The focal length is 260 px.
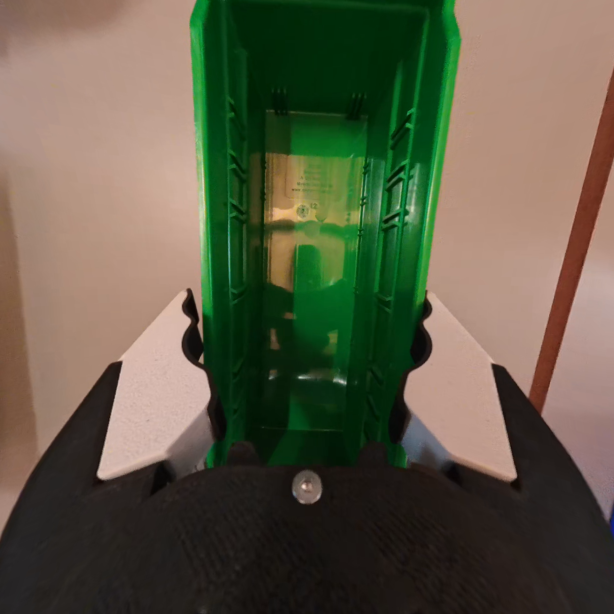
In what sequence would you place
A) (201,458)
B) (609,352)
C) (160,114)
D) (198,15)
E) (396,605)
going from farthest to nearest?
(609,352) → (160,114) → (198,15) → (201,458) → (396,605)

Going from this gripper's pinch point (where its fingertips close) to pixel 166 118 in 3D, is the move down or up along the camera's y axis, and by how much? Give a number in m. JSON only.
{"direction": "up", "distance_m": 0.128}

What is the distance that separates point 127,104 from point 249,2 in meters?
0.134

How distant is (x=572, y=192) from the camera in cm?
20.6

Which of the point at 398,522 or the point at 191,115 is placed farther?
the point at 191,115

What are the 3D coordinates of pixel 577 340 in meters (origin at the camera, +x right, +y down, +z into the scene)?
(0.242, 0.030, 0.231)

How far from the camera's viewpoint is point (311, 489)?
0.052m

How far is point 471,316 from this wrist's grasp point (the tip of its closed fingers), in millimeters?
161

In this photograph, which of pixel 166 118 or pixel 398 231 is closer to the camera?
pixel 398 231

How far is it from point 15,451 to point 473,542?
0.373 metres

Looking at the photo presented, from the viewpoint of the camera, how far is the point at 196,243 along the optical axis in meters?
0.210

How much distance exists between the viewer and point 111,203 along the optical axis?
0.205m

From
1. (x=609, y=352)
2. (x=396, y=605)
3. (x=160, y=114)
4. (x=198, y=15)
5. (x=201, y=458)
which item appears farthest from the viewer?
(x=609, y=352)

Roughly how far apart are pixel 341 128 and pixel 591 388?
32.0cm

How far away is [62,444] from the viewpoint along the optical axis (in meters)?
0.060

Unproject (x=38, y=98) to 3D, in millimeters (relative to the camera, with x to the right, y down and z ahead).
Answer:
(-199, -154, 191)

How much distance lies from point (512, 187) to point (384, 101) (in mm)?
130

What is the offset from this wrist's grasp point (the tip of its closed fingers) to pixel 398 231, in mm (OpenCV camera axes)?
(48, -26, -17)

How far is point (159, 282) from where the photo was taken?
0.709 ft

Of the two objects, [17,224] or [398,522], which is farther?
[17,224]

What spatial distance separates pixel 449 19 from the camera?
104 millimetres

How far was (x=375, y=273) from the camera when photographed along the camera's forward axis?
6.48 inches

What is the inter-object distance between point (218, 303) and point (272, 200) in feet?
0.349

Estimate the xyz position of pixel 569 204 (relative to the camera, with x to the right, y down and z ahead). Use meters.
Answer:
(0.212, -0.083, 0.208)

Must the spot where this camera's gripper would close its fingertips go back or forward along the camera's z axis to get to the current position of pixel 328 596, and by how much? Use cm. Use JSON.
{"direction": "back", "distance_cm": 11.5}

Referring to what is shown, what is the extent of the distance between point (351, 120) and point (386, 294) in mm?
133

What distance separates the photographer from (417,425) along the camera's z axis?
0.215 ft
